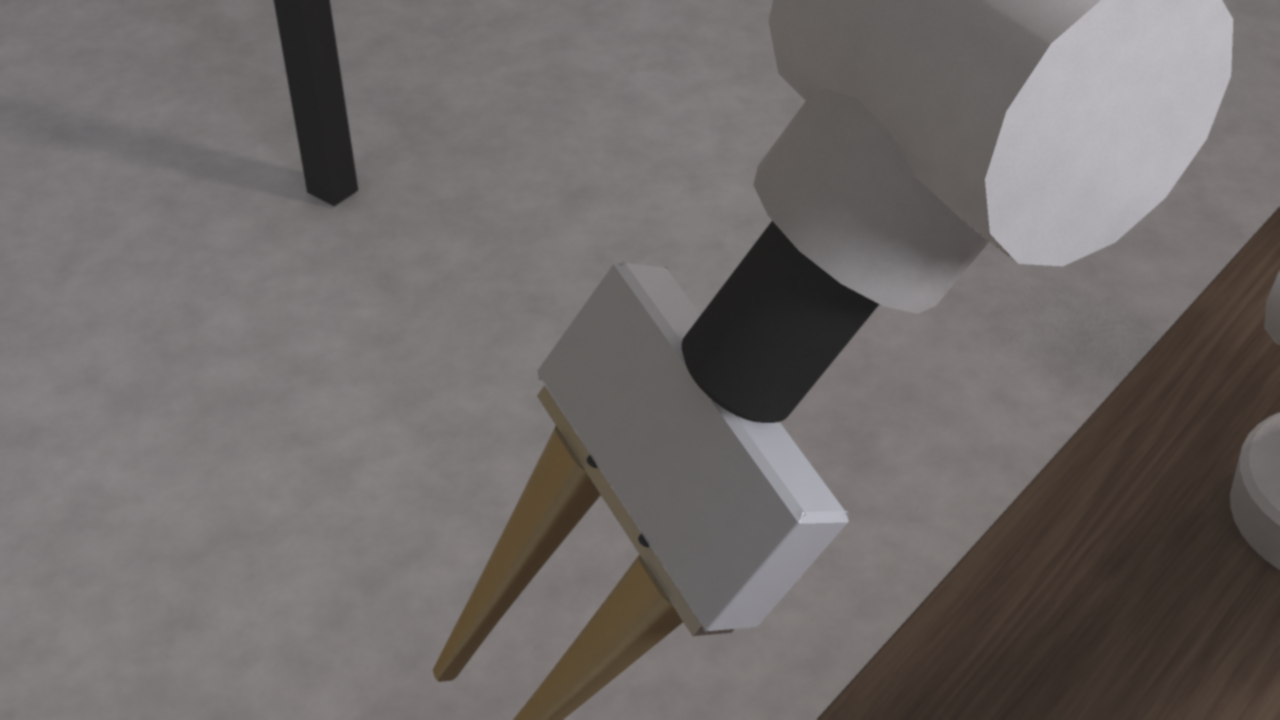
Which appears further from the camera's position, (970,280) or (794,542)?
(970,280)

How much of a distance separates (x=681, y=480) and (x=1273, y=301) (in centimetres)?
44.3

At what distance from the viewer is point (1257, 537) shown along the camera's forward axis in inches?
37.42

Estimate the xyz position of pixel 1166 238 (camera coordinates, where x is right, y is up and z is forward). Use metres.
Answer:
(0.618, 0.143, 2.178)

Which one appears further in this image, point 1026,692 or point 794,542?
point 1026,692

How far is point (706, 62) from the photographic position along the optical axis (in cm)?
249.1

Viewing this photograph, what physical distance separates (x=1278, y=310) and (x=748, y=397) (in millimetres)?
440

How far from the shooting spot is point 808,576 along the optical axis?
5.875 feet

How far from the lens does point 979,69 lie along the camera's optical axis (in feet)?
1.518

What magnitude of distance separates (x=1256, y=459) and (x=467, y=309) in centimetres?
126.2

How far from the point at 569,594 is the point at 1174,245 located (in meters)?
0.871

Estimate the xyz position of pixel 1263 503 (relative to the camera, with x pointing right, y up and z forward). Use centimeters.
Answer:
(31.6, -7.3, 94.1)

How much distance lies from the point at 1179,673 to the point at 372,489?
112.8cm

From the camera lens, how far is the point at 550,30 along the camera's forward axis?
256.2 centimetres

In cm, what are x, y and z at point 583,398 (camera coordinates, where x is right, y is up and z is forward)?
(-1.8, -1.2, 60.1)

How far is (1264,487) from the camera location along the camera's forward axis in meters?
0.947

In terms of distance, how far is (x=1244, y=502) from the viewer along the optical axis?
95.6cm

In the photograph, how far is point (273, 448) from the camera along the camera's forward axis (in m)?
1.943

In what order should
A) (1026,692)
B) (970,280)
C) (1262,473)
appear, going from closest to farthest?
(1026,692) → (1262,473) → (970,280)

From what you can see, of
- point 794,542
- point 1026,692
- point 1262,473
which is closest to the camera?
point 794,542

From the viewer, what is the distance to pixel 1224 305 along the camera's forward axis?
1111mm
